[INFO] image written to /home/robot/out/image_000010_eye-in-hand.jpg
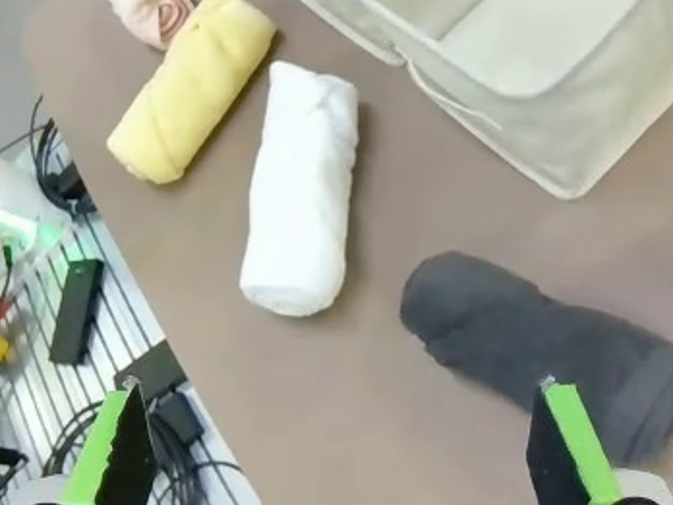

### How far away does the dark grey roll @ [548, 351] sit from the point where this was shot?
~42.0 cm

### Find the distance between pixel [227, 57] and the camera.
~68.7 cm

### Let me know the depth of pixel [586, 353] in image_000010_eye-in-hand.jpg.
~40.9 cm

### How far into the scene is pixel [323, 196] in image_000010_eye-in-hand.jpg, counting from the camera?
~55.6 cm

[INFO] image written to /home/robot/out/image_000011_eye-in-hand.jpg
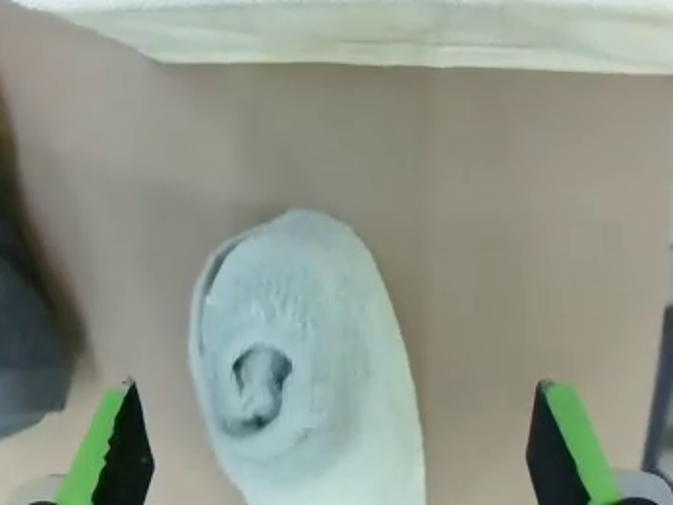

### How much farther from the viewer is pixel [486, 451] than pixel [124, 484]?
~21.8 cm

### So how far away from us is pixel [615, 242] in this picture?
~31.6 cm

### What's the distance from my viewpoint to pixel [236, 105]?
~31.7 cm

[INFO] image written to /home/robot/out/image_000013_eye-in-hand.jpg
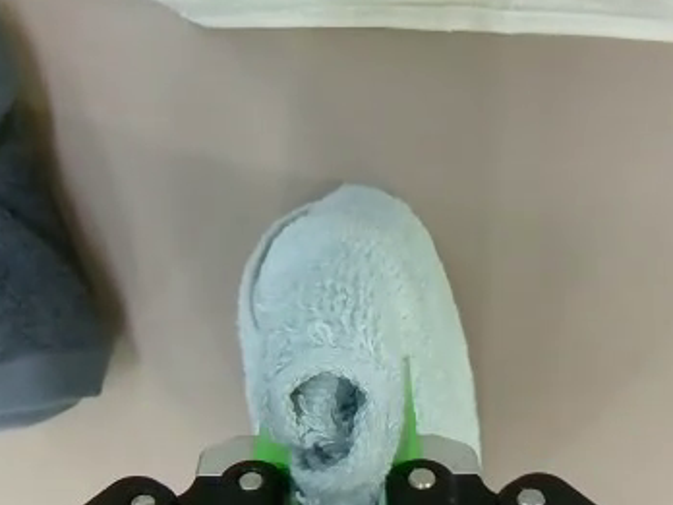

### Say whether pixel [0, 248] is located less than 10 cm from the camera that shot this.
no

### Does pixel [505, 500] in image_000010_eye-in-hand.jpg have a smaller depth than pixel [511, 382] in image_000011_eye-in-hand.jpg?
no

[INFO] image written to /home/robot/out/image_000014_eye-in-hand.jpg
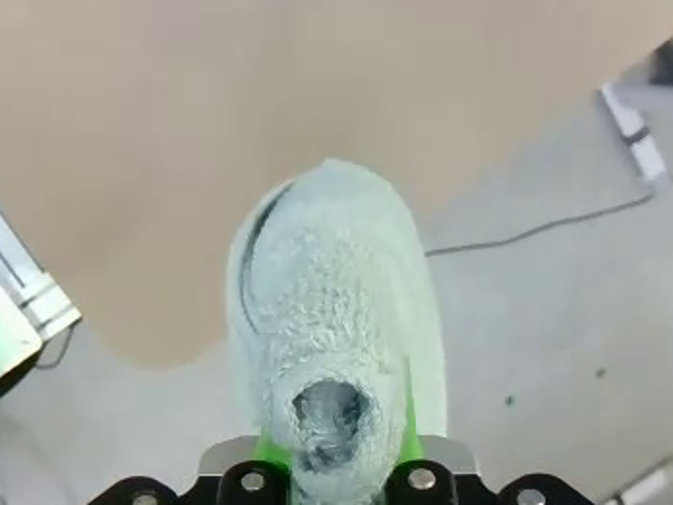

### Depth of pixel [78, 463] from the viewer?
~160.5 cm

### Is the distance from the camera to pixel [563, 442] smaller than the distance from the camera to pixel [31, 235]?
no

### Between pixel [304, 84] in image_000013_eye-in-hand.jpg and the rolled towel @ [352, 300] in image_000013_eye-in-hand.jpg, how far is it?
~17.7 cm

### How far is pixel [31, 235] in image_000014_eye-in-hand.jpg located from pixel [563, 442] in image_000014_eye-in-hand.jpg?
~154.5 cm

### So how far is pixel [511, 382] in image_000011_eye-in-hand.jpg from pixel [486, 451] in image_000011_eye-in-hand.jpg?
~3.9 cm

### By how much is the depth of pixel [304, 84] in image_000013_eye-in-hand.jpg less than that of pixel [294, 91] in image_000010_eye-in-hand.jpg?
29.6 cm

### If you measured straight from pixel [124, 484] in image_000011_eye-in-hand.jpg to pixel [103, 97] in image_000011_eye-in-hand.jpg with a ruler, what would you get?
~24.1 cm

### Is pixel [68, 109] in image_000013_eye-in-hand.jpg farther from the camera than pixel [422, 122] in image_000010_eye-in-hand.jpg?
no

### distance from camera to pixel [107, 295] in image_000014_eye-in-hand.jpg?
~56.1 cm

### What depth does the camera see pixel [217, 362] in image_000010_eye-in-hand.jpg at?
~62.5 cm

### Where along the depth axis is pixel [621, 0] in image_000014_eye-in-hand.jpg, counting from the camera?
~53.6 cm

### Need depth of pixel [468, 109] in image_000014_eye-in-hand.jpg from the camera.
~54.8 cm

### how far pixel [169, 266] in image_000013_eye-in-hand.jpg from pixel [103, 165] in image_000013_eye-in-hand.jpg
~5.7 cm

